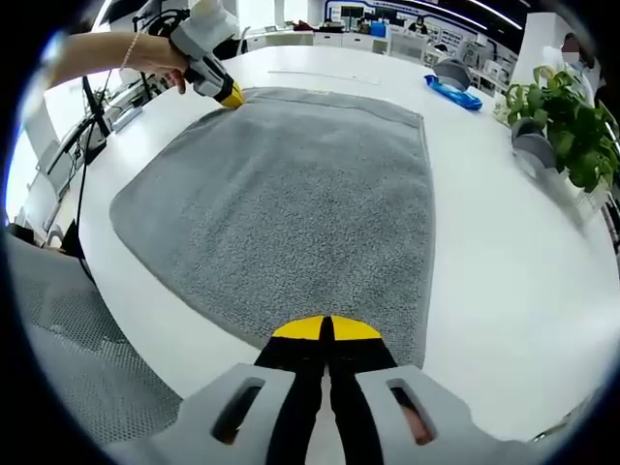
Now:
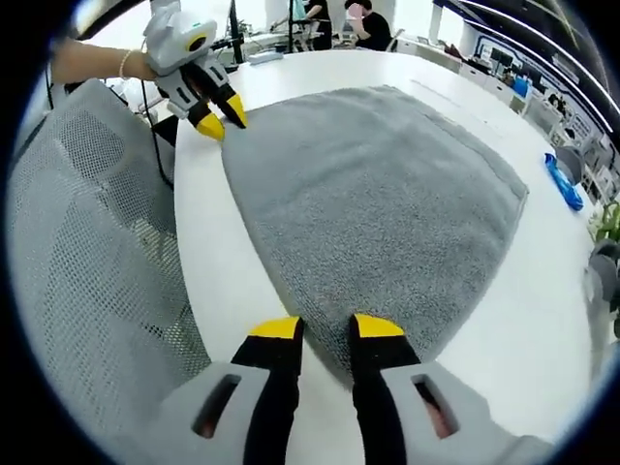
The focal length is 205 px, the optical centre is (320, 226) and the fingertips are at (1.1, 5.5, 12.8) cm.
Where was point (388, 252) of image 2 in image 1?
[327, 250]
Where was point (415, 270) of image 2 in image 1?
[361, 251]
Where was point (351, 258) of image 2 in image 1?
[296, 276]
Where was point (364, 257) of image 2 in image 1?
[308, 267]
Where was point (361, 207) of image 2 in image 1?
[278, 223]
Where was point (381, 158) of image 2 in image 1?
[271, 163]
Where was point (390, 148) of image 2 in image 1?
[276, 148]
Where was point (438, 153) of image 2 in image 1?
[321, 129]
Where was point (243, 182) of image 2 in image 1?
[160, 261]
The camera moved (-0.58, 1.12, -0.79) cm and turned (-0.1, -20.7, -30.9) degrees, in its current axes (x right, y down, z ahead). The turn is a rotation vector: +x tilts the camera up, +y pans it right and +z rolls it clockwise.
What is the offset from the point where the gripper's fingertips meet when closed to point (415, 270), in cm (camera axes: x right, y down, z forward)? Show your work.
In image 1: (361, 251)
Lens distortion: too large to triangulate
Depth ≈ 13.8 cm
Right of the camera ≈ 7.0 cm
Down from the camera ≈ 3.3 cm
Offset = (right, down, depth) - fingertips = (7.0, 3.3, 13.8) - (1.1, 5.5, 12.8) = (5.9, -2.2, 1.0) cm
Between the fingers? no
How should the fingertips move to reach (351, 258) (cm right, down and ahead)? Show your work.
In image 1: (296, 276)
Lens distortion: small
With the camera's turn undone = (296, 276) rotated by (0.1, 20.7, 30.9) degrees = (345, 276)
Disparity in y = 276 - 258 = 18 px
Pixels from centre = 276 - 226 = 50 px
Depth = (focal length × move down - pixels from centre × move ahead) / disparity = (205 × 1.12 - 50 × (-0.79)) / 18 = (229.6 - (-39.5)) / 18 = 269.1 / 18 = 15.0 cm
Right of the camera = (x - centre x) × depth / focal length = (351 - 320) × 15.0 / 205 = 2.3 cm
Down from the camera = (y - centre y) × depth / focal length = (258 - 226) × 15.0 / 205 = 2.3 cm
Offset = (right, down, depth) - fingertips = (2.3, 2.3, 15.0) - (1.1, 5.5, 12.8) = (1.2, -3.2, 2.2) cm
Between the fingers? no
